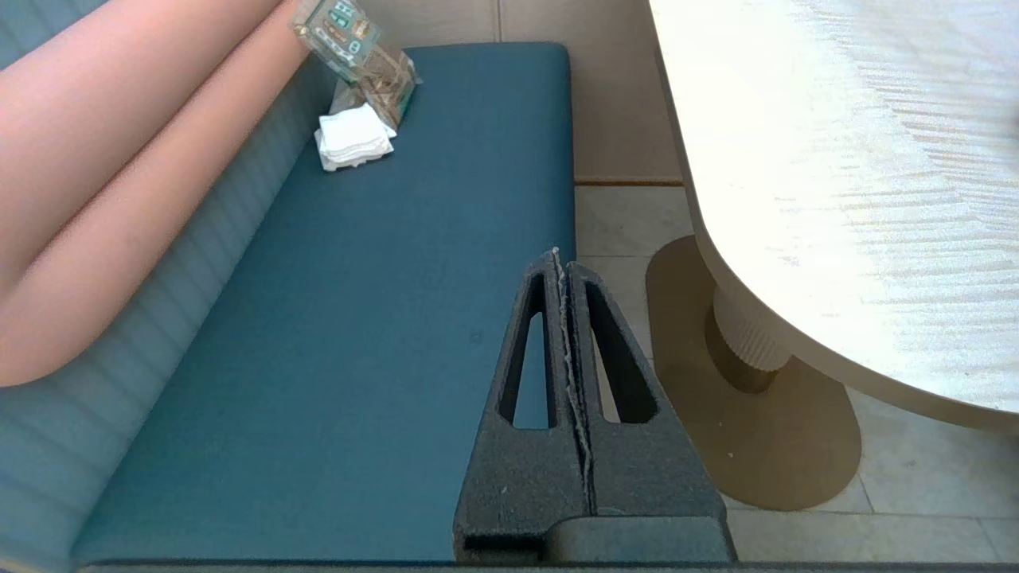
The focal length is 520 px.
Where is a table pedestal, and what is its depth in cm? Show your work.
Location: (762, 408)
Endpoints: (649, 306), (838, 493)
Apparent size = √((838 - 649)² + (493 - 306)²) = 266 px
True size ≈ 57.9 cm
Distance from the camera = focal length × true size / apparent size = 520 × 57.9 / 266 = 113.2 cm
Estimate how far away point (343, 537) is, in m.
0.565
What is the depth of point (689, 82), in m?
0.531
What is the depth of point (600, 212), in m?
1.740
